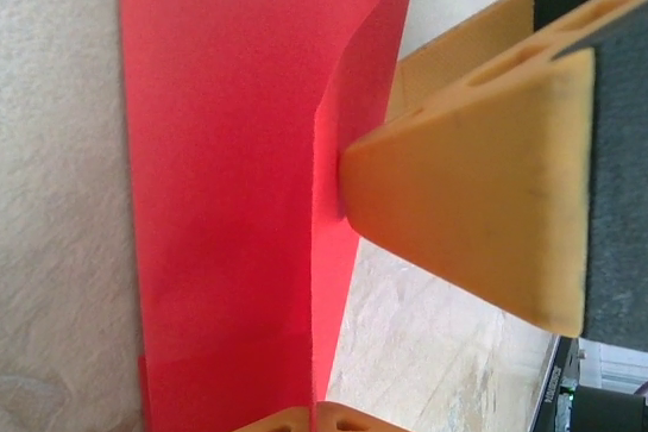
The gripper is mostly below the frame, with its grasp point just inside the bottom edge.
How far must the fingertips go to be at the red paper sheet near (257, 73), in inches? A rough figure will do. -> 3 inches
